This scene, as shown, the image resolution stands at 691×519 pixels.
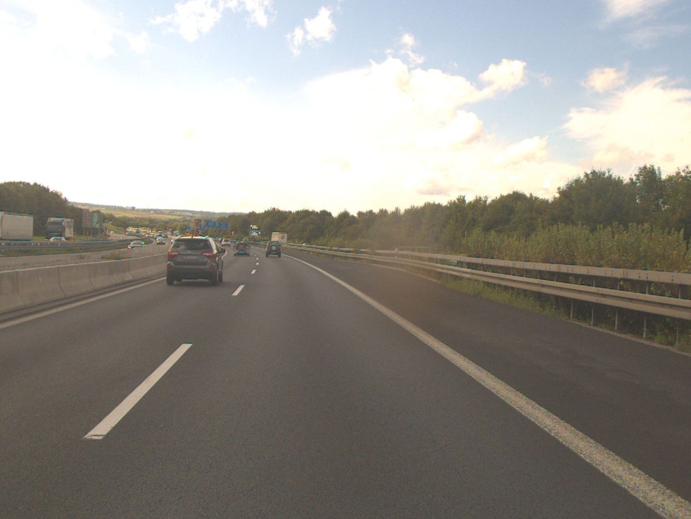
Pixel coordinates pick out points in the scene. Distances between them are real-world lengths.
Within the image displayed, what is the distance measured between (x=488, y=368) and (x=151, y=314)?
30.4ft

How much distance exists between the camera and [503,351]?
12046 millimetres

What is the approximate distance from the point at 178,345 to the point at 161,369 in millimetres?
2245

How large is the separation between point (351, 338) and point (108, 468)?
7850 millimetres

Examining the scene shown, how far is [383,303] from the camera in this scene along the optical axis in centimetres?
2107

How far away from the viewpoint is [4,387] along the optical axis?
28.1ft

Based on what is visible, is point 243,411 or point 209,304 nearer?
point 243,411

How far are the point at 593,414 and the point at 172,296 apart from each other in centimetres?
1710

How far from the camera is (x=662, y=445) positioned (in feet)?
21.5

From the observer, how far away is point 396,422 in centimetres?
710

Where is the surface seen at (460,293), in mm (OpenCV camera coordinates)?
(3616, 1021, 25879)

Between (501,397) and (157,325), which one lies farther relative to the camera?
(157,325)

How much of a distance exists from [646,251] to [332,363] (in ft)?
28.6

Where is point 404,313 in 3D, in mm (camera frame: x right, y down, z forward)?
(1335, 1159, 18572)

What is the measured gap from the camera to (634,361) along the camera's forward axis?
11242 millimetres

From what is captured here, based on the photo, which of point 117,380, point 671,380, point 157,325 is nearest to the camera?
point 117,380

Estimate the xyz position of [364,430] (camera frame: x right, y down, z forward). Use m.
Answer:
(0.15, 1.35, 6.81)

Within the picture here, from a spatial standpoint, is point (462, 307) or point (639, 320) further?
point (462, 307)

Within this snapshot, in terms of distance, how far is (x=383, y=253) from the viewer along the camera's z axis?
2407 inches

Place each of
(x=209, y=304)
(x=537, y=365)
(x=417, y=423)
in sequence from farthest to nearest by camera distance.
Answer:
(x=209, y=304)
(x=537, y=365)
(x=417, y=423)

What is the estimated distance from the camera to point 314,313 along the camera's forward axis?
18.2 metres

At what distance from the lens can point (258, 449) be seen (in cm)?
619

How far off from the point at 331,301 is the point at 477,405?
14208mm
